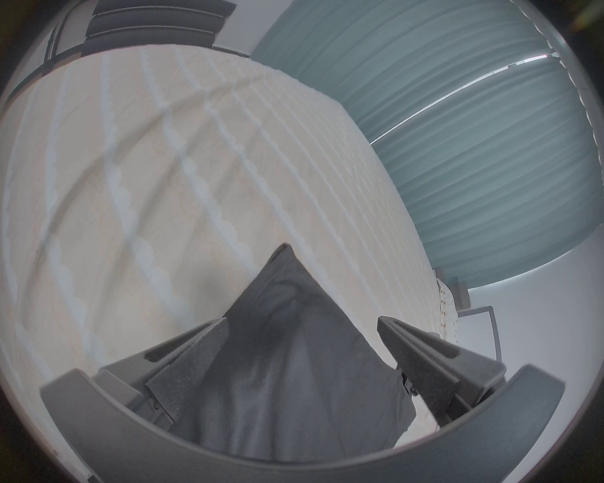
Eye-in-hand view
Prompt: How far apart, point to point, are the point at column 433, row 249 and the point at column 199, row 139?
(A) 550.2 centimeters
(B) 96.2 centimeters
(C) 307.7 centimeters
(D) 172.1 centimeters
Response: D

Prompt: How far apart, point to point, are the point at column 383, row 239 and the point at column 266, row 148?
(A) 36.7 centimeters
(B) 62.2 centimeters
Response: A

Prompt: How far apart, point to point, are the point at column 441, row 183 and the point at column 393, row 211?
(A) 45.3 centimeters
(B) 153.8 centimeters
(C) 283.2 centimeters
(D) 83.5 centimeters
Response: D

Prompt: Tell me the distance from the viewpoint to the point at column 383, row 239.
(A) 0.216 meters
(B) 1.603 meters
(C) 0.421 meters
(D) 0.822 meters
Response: C

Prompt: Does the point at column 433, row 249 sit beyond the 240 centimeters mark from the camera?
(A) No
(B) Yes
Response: A

